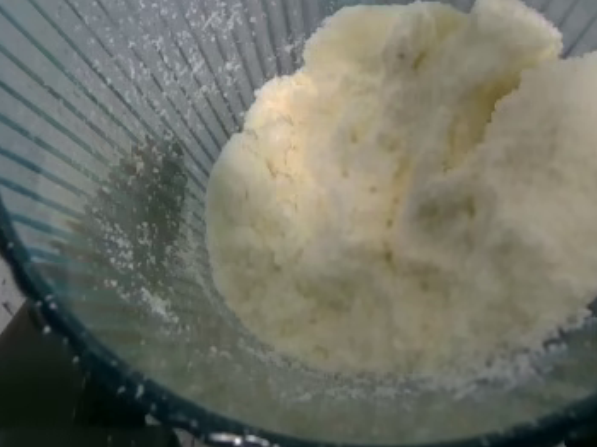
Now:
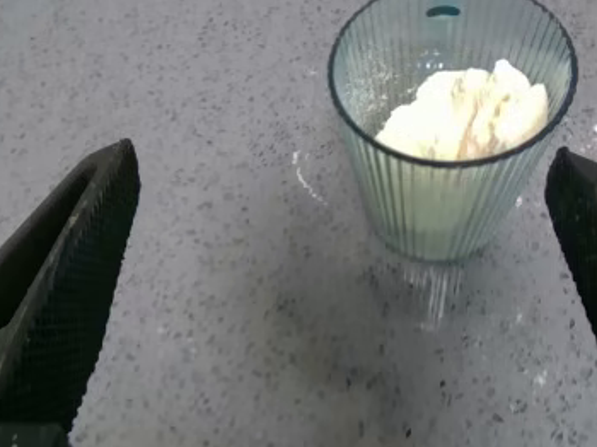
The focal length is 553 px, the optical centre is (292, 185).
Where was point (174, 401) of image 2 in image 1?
out of view
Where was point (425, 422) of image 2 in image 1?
out of view
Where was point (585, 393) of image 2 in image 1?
out of view
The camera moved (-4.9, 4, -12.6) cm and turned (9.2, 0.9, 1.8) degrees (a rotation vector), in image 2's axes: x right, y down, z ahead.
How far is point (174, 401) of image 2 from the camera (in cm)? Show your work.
Same point in image 1: out of view, so can't triangulate
Depth by eye ≈ 25.9 cm
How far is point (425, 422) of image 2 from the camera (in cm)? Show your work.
Same point in image 1: out of view, so can't triangulate
Depth by eye ≈ 23.7 cm
